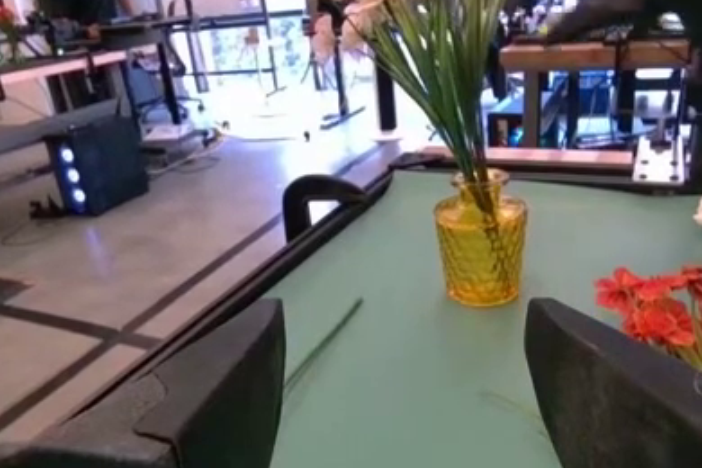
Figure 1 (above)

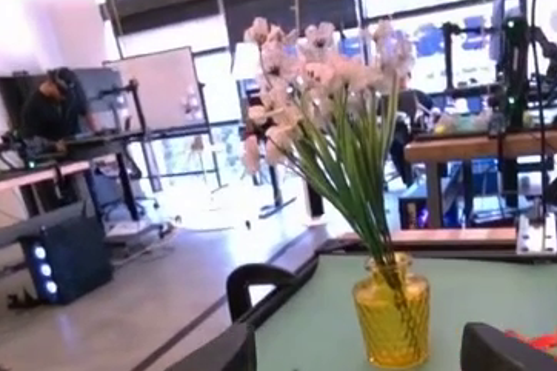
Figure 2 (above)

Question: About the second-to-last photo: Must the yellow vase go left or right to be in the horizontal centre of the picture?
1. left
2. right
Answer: 1

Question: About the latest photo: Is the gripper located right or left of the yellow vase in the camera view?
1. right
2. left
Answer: 2

